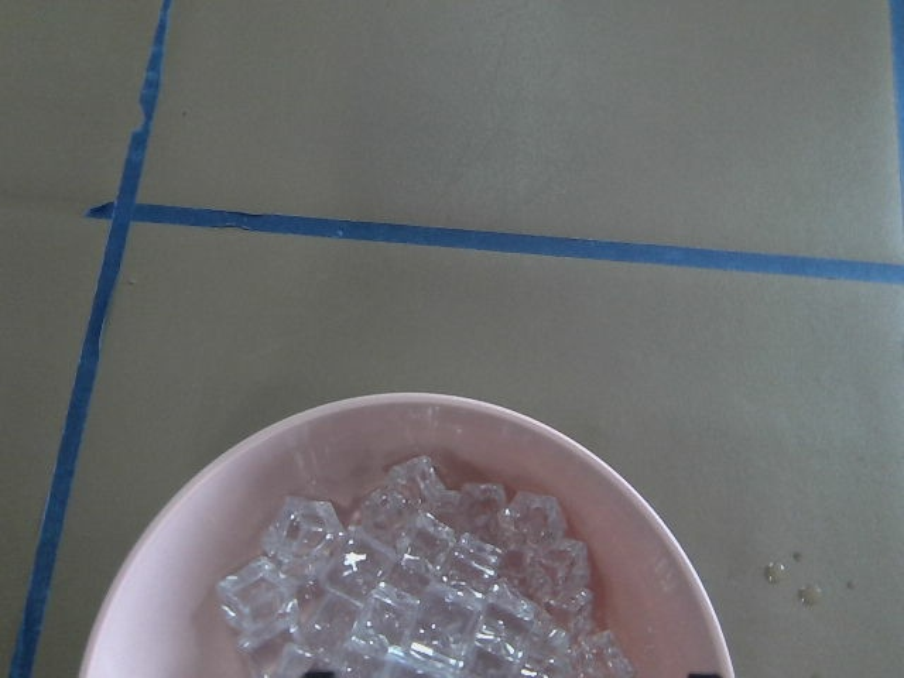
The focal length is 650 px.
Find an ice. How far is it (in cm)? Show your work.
Position in the image: (302, 536)
Edges: (283, 567), (324, 502)
Apparent size = √((324 − 283)² + (567 − 502)²) = 77 px
Physical size ≈ 3.0 cm
Distance = focal length × physical size ÷ apparent size = 650 × 3.0 ÷ 77 = 25.3 cm
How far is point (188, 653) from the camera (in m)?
0.249
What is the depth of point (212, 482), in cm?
22.0
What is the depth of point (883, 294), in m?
0.328
